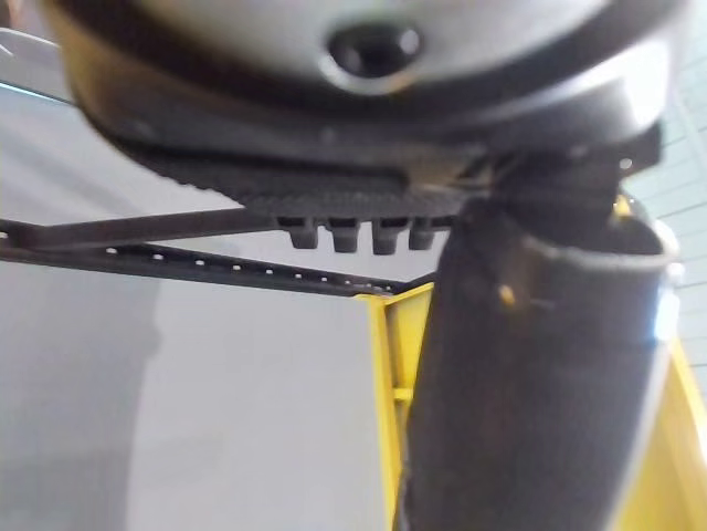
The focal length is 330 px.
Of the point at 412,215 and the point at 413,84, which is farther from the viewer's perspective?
the point at 412,215

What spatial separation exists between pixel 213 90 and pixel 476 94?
0.113 ft

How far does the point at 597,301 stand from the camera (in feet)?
0.145

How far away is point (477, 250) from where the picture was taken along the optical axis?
2.01 inches

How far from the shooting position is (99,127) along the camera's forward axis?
0.163 ft

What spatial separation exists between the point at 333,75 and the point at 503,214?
0.101ft

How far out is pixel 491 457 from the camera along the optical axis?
5.6 cm

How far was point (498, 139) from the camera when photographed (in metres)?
0.047

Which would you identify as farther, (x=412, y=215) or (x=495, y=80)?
(x=412, y=215)

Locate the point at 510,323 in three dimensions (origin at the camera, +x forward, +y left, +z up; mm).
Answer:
(47, -20, -6)

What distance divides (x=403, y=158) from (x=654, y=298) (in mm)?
38

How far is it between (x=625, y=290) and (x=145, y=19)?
68 mm

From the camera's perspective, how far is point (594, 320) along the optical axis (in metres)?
0.044

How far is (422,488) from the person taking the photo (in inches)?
2.79

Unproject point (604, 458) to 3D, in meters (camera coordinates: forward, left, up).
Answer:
(0.050, -0.036, -0.027)

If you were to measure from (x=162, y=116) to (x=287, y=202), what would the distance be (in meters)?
0.025

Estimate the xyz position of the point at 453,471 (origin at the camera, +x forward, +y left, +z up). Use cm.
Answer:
(6.3, -1.6, -3.6)

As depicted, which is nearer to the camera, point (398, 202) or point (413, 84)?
point (413, 84)

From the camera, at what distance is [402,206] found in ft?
0.221

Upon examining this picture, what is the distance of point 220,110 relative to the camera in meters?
0.045
